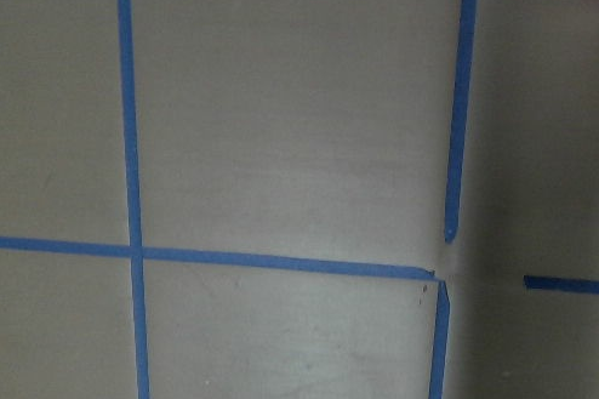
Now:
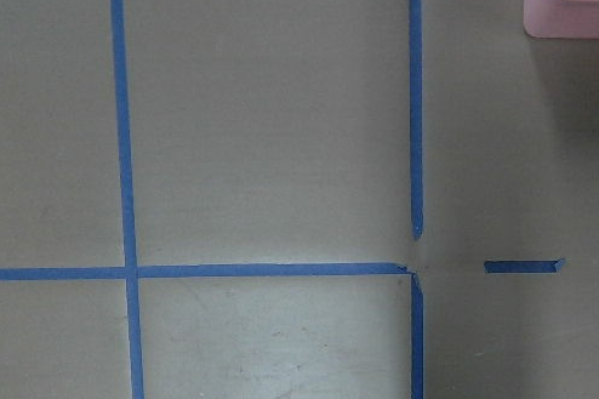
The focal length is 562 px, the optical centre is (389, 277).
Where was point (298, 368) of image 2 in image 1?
[309, 367]
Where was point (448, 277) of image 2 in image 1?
[480, 288]
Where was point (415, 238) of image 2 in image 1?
[446, 242]
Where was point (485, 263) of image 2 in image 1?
[525, 278]
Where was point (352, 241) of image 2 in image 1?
[375, 240]
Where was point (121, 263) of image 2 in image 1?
[126, 242]
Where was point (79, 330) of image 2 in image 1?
[84, 306]
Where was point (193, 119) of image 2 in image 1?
[203, 86]
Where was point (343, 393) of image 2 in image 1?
[355, 398]
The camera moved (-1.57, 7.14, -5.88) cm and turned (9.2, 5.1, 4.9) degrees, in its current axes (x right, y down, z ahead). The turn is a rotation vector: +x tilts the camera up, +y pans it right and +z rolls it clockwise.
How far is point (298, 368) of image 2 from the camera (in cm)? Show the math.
Match in image 1: (309, 367)
Lens distortion: small
With the camera's turn undone = (309, 367) rotated by (-9.2, -5.1, -4.9) degrees = (265, 474)
Parallax in y = 474 - 368 = 106 px
Pixels from centre = 474 - 277 = 197 px
Depth = (focal length · move down - pixels from centre · move ahead) / parallax = (562 · 7.14 - 197 · (-5.88)) / 106 = (4012.68 - (-1158.36)) / 106 = 5171.04 / 106 = 48.8 cm
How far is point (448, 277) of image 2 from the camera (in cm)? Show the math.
Match in image 1: (480, 288)
Lens distortion: small
With the camera's turn undone = (480, 288) rotated by (-9.2, -5.1, -4.9) degrees = (435, 373)
Parallax in y = 373 - 277 = 96 px
Pixels from centre = 373 - 277 = 96 px
Depth = (focal length · move down - pixels from centre · move ahead) / parallax = (562 · 7.14 - 96 · (-5.88)) / 96 = (4012.68 - (-564.48)) / 96 = 4577.16 / 96 = 47.7 cm
